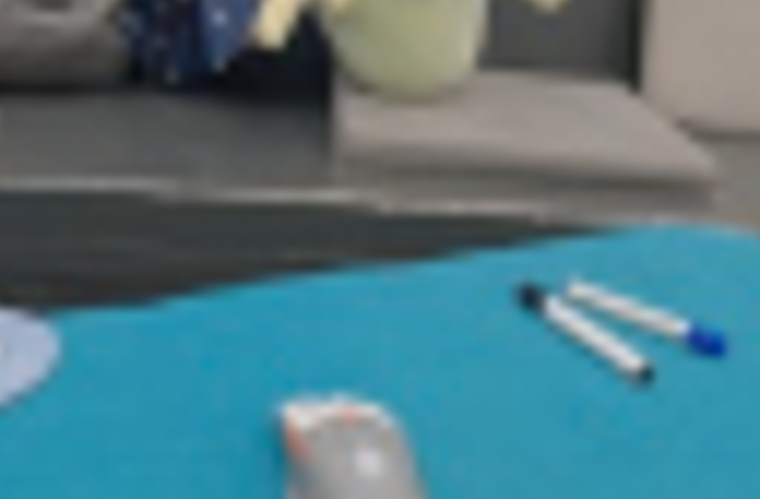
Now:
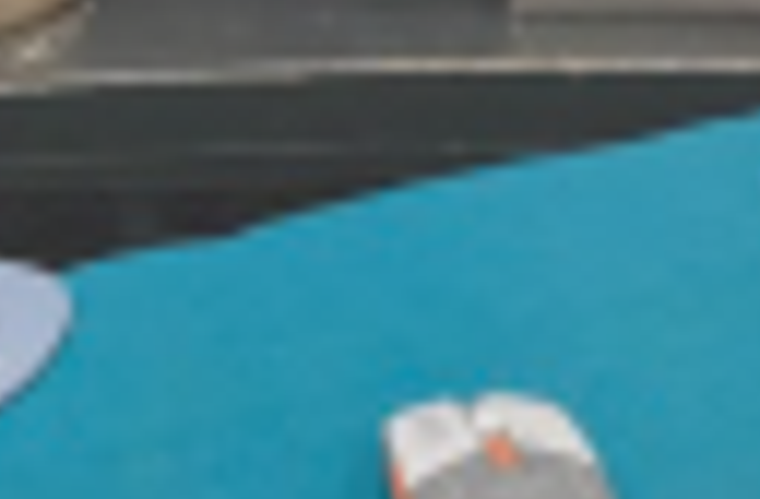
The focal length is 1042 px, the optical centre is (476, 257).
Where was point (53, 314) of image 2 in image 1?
[47, 347]
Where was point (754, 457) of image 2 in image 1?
[489, 444]
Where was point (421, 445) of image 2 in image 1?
[302, 415]
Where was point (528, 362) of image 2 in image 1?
[355, 389]
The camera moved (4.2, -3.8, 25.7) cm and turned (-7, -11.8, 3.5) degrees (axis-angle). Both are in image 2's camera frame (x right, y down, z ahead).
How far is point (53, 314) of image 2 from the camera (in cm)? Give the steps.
Same point in image 1: (47, 347)
Lens distortion: too large to triangulate
Depth ≈ 43.2 cm
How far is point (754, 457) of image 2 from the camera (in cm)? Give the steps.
Same point in image 1: (489, 444)
Lens distortion: too large to triangulate
Depth ≈ 34.8 cm
